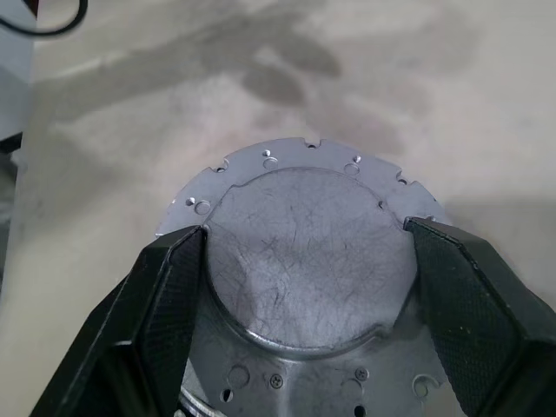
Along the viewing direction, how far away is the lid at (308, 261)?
94 millimetres

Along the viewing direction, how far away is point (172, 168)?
204 millimetres

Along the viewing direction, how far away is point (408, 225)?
101 millimetres

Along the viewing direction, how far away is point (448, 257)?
78 millimetres

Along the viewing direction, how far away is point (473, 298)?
67 millimetres

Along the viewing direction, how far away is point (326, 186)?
107 millimetres

